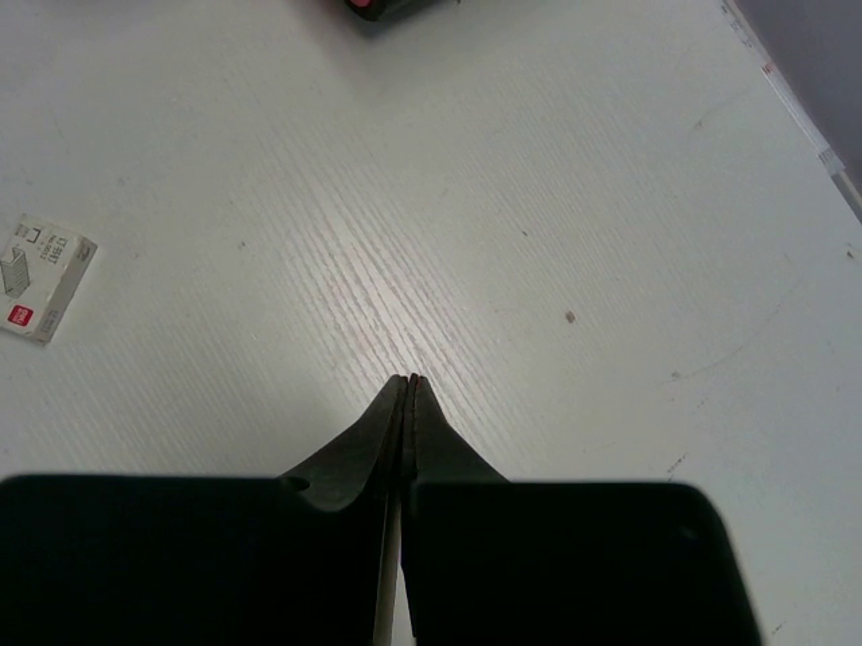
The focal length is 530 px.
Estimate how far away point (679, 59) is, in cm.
34.9
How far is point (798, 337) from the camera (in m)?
0.332
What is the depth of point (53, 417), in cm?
25.5
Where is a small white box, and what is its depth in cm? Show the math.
Location: (47, 260)
Opposite edges: (9, 332), (62, 227)
Span in pixels = √((62 − 9)² + (332 − 227)²) = 118 px
True span ≈ 5.5 cm
Distance = focal length × true span / span in pixels = 530 × 5.5 / 118 = 24.7 cm
